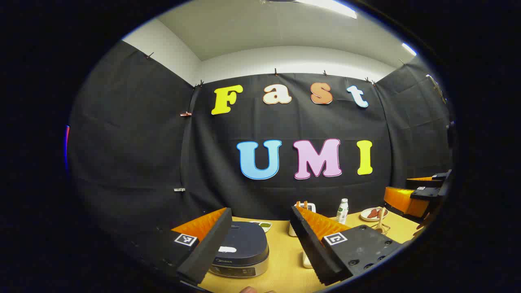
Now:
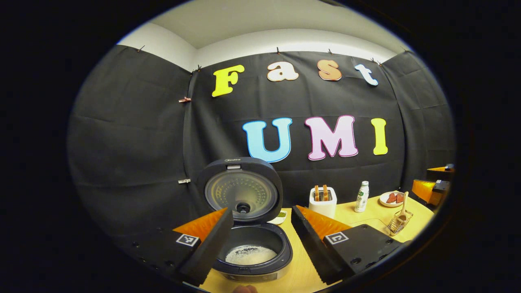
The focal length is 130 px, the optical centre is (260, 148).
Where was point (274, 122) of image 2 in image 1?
[265, 143]
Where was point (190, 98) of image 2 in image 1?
[191, 113]
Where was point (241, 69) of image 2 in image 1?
[240, 89]
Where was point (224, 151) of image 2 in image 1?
[218, 166]
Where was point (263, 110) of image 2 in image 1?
[256, 131]
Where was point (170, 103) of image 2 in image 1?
[172, 115]
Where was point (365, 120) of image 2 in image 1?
[351, 143]
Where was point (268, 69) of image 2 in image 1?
[265, 91]
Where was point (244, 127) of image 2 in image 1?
[238, 146]
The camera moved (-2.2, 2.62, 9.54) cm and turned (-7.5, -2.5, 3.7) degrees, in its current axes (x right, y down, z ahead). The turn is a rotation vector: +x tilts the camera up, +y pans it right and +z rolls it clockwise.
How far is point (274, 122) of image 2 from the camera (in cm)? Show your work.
In image 1: (265, 143)
Lens distortion: small
Corrected for the turn = (265, 143) rotated by (7.5, 2.5, -3.7) degrees = (270, 125)
Parallax in x = 270 - 274 = -4 px, too small to triangulate
Estimated depth: about 84.6 cm
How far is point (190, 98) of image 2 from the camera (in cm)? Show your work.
In image 1: (191, 113)
Lens distortion: too large to triangulate
Estimated depth: about 99.3 cm
